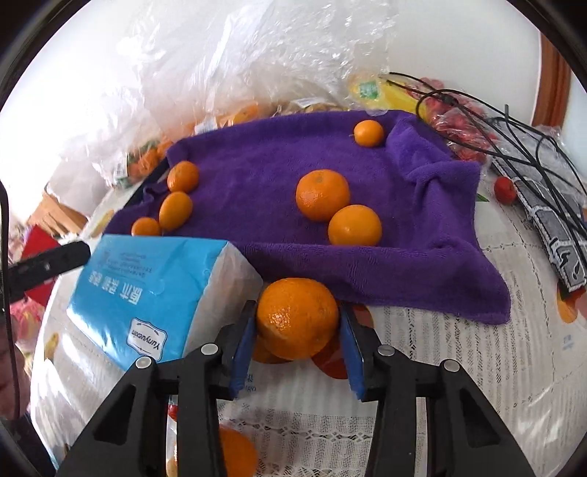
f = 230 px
[request] Pick the nearer of the spot at pixel 123,189 and the spot at pixel 306,331.
[reply] the spot at pixel 306,331
[request] What is the true 3D distance from the spot at pixel 306,331 to the spot at pixel 442,155? Measure in metres.
[reply] 0.165 metres
[request] Say the depth of the spot at pixel 259,167. Measure in metres.
[reply] 0.243 metres
